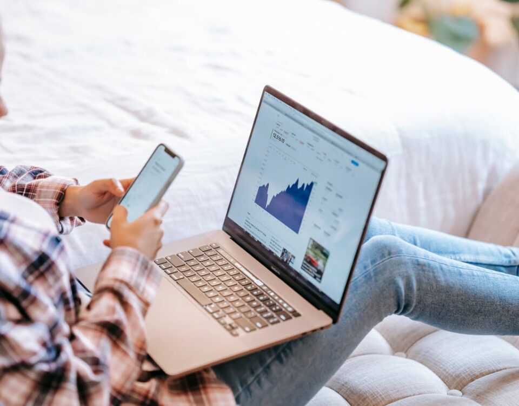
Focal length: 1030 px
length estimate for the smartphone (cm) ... 14
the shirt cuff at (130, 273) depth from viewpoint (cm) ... 131
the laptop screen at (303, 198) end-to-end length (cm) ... 33
